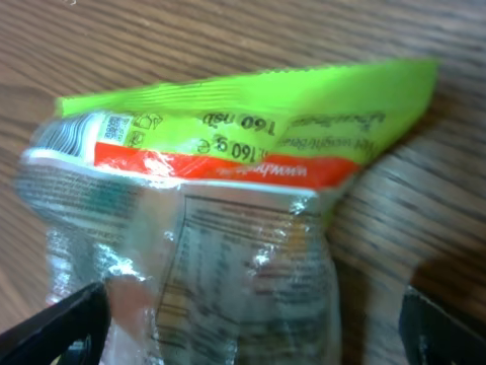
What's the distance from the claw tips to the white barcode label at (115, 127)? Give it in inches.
The gap is 2.8 inches.

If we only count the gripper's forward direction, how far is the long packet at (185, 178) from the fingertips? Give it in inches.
The long packet at (185, 178) is 0.8 inches ahead.

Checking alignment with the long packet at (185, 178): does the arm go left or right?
The answer is left.

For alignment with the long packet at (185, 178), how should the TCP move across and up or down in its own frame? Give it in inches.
You'd move 0.8 inches left and 1.2 inches up.

